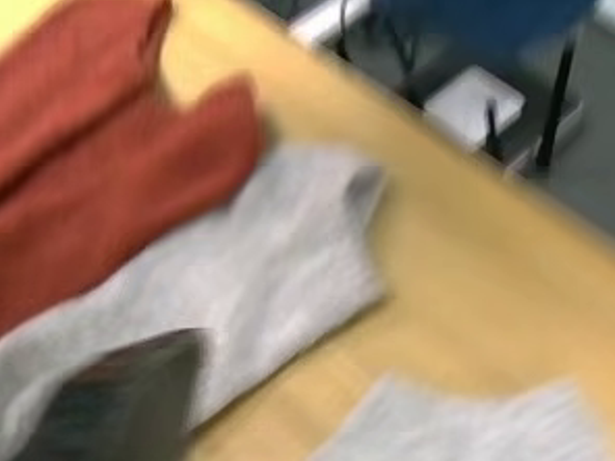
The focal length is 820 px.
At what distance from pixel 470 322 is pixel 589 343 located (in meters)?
0.041

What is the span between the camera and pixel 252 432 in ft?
0.905

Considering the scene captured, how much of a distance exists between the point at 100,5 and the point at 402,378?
262 millimetres

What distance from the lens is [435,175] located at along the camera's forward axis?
12.77 inches

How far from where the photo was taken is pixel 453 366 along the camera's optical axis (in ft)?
0.891

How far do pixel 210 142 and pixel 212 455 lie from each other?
0.448 feet

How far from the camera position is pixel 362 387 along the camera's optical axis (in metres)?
0.276

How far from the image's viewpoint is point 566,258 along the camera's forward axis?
0.286m

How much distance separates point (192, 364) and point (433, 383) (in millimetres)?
181

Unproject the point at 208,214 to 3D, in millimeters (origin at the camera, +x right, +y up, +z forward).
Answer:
(-39, 6, 333)

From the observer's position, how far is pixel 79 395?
8.3cm

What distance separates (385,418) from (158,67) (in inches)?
8.45

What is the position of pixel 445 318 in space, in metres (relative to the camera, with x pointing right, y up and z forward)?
(0.049, -0.032, 0.284)

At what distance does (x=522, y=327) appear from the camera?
274mm

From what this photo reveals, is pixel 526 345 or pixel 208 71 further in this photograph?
pixel 208 71

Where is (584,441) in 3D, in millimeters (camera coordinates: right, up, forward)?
(86, -65, 241)

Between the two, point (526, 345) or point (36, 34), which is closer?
point (526, 345)

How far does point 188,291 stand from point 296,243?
44 millimetres

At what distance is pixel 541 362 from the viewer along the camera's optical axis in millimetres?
264

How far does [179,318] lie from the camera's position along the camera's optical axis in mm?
304

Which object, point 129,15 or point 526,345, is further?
point 129,15
